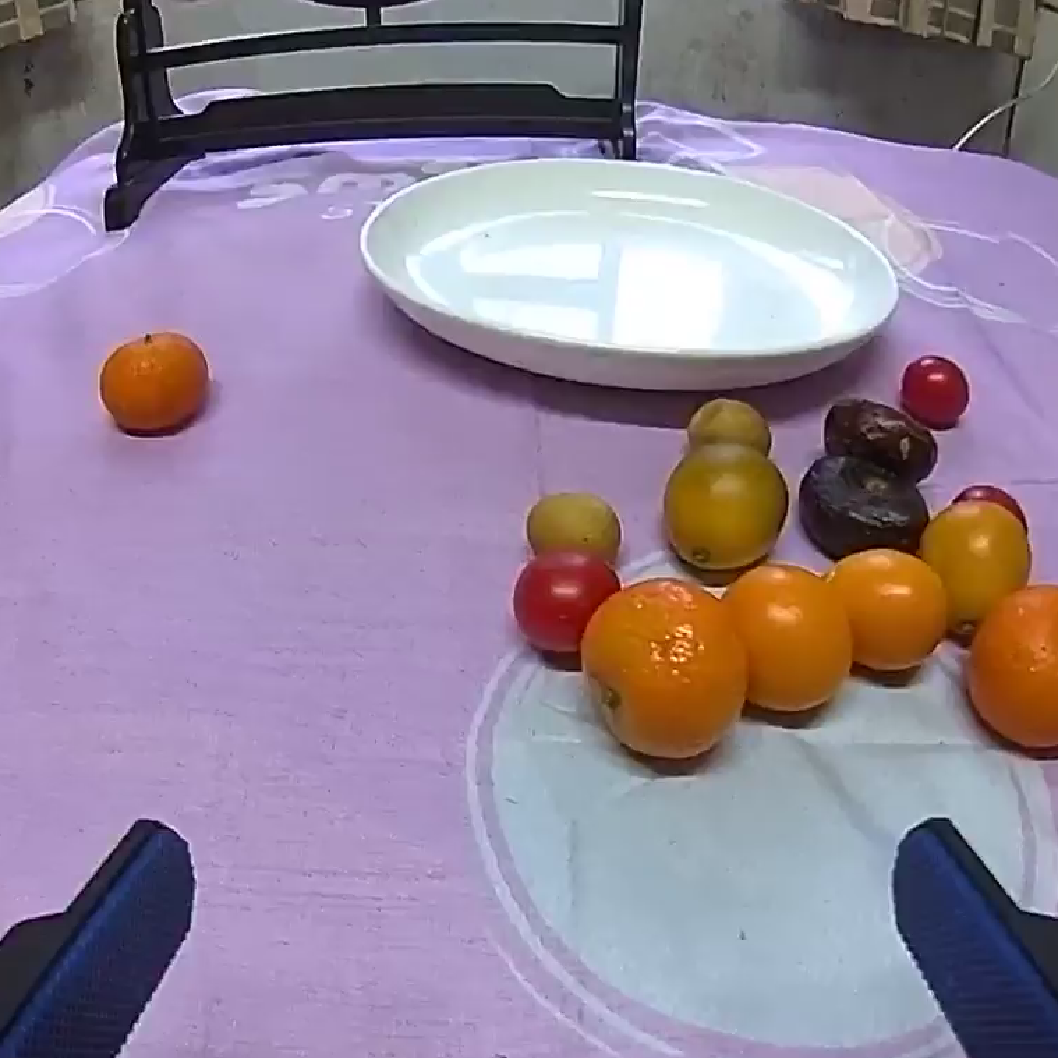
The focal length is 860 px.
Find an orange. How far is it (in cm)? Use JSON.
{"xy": [665, 651], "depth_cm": 19.4}
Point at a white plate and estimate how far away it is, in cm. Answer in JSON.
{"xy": [565, 268], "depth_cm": 41.1}
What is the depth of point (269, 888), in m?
0.18
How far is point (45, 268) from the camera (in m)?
0.42
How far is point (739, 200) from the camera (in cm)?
44.9
